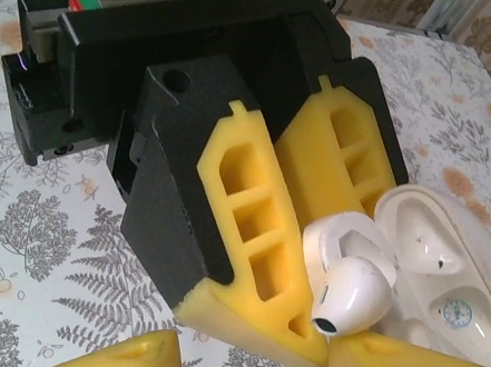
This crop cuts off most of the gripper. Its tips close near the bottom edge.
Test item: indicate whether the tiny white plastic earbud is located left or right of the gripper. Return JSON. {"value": "right"}
